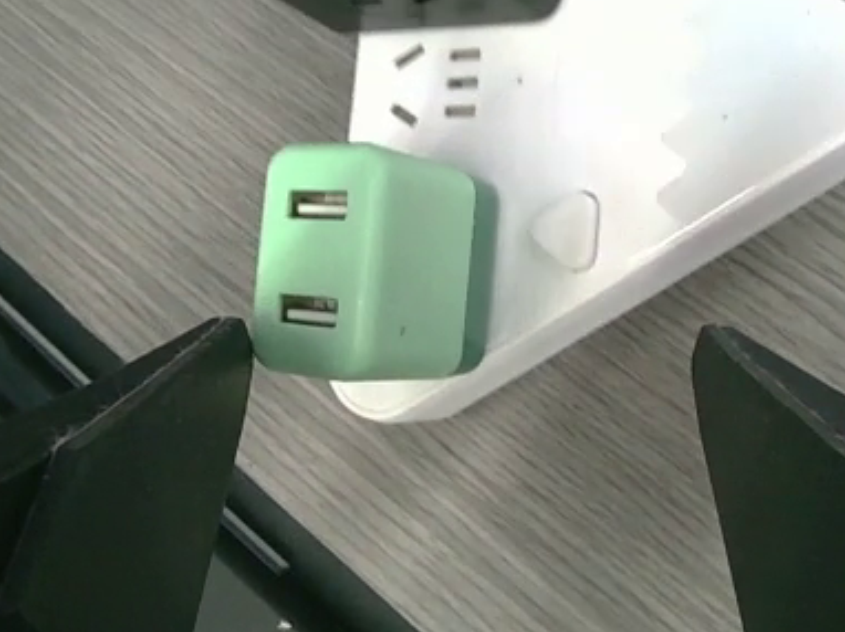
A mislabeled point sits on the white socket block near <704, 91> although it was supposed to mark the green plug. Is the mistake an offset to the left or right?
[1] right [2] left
1
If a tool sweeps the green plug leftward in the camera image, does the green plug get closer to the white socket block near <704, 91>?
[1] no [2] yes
1
